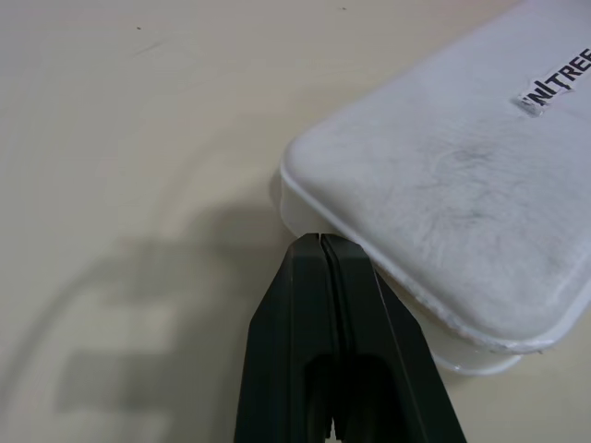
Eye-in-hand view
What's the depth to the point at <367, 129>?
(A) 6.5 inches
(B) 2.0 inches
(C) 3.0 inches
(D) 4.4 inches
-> (D)
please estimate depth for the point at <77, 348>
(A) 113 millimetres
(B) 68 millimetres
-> (A)
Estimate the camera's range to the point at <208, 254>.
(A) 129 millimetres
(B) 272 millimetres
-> (A)
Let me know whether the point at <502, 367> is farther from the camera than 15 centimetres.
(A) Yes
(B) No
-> (B)
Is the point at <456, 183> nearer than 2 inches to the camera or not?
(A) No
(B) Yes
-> (A)
